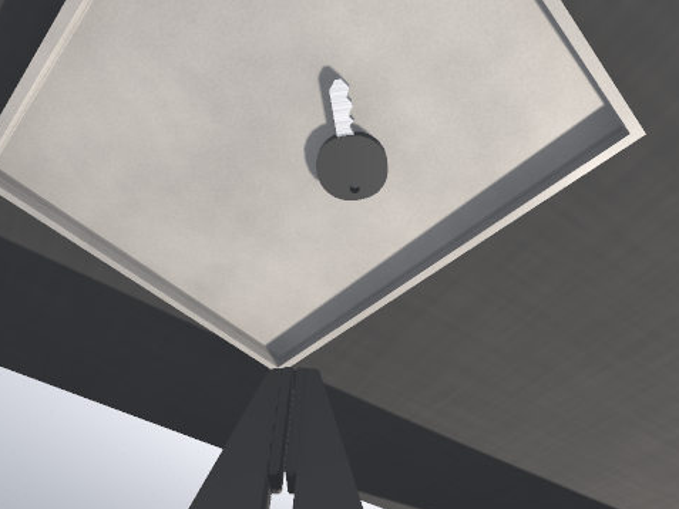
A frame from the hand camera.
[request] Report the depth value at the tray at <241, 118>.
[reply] 15.7 cm, roughly.
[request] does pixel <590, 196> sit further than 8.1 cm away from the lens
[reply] yes
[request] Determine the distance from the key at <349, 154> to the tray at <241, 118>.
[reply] The distance is about 3.9 cm.
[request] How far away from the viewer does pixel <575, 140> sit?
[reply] Depth: 15.4 cm.
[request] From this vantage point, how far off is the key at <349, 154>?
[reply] It's roughly 15.8 cm from the lens.
